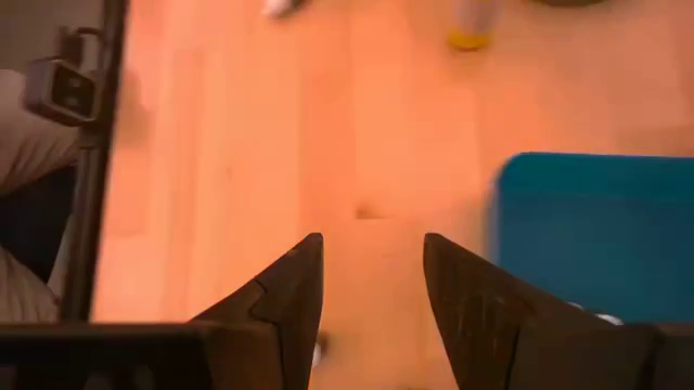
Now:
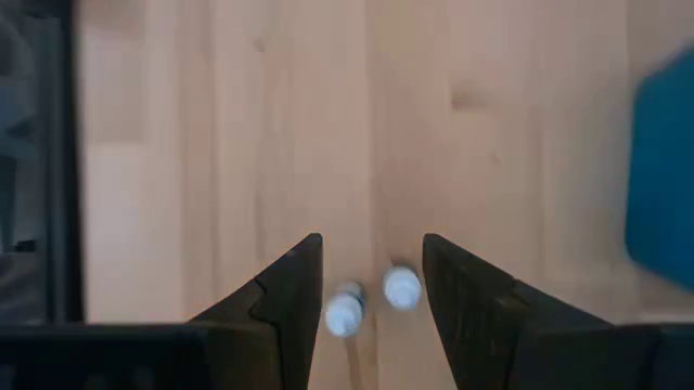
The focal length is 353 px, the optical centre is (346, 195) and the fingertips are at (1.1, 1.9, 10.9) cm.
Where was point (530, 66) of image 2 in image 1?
[415, 188]
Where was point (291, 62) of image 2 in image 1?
[248, 184]
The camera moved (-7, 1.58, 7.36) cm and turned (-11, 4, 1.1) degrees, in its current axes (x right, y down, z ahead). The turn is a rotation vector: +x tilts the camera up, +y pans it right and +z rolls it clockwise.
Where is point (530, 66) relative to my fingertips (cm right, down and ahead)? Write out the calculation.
Match in image 1: (415, 188)
Lens distortion: small
With the camera's turn undone = (415, 188) rotated by (11, -4, -1.1) degrees = (390, 118)
Disparity in x = 390 − 530 = -140 px
Pixels from centre = 390 − 346 = 44 px
Depth = (focal length × move right − pixels from centre × move ahead) / disparity = (353 × (-7) − 44 × 7.36) / (-140) = (-2471 − 323.84) / (-140) = -2794.84 / (-140) = 20.0 cm
Right of the camera ≈ 10.6 cm
Down from the camera ≈ -7.4 cm
Offset = (right, down, depth) − fingertips = (10.6, -7.4, 20.0) − (1.1, 1.9, 10.9) = (9.5, -9.3, 9.1) cm
If I closed now, would that point be between the fingertips? no
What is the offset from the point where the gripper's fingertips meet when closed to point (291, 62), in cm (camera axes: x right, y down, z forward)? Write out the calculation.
Match in image 1: (248, 184)
Lens distortion: small
With the camera's turn undone = (248, 184) rotated by (11, -4, -1.1) degrees = (217, 116)
Disparity in x = 217 − 291 = -74 px
Pixels from centre = 217 − 346 = -129 px
Depth = (focal length × move right − pixels from centre × move ahead) / disparity = (353 × (-7) − (-129) × 7.36) / (-74) = (-2471 − (-949.44)) / (-74) = -1521.56 / (-74) = 20.6 cm
Right of the camera = (x − centre x) × depth / focal length = (291 − 346) × 20.6 / 353 = -3.2 cm
Down from the camera = (y − centre y) × depth / focal length = (62 − 195) × 20.6 / 353 = -7.8 cm
Offset = (right, down, depth) − fingertips = (-3.2, -7.8, 20.6) − (1.1, 1.9, 10.9) = (-4.3, -9.7, 9.7) cm
If I closed now, would that point be between the fingertips? no
